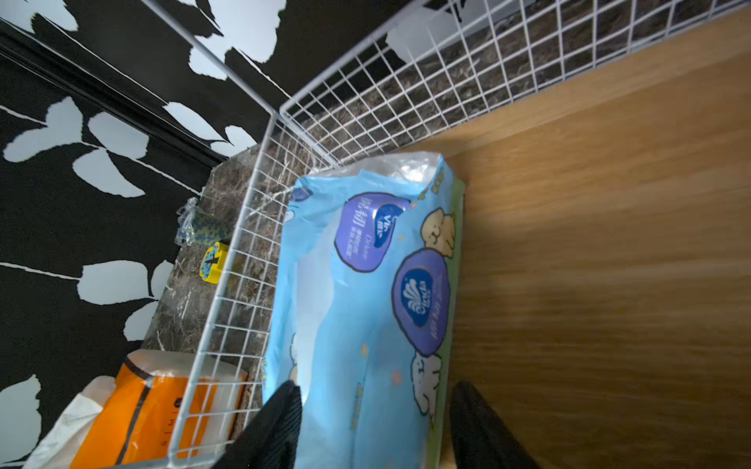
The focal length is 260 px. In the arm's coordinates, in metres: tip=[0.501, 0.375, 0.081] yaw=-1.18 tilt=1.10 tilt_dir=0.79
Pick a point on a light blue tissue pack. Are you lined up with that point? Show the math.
Light blue tissue pack: at (369, 274)
Going straight down, the gripper lands at: (373, 391)
Offset right in the image ≈ -0.005 m
Offset up in the image ≈ 0.044 m
Image right, in the arm's axes = (cos(yaw), sin(yaw)) = (cos(-1.18), sin(-1.18)) = (0.381, -0.925)
Image up, in the arm's axes = (-sin(yaw), cos(yaw)) = (0.925, 0.381)
Move = offset right * image right + offset up * image up = -0.005 * (0.381, -0.925) + 0.044 * (0.925, 0.381) = (0.039, 0.021) m
Goal = tip + move = (0.501, 0.375) + (0.039, 0.021) = (0.540, 0.396) m
Distance to move = sqrt(0.039^2 + 0.021^2) = 0.044 m
Lined up (within 0.02 m)? 0.044 >= 0.02, so no
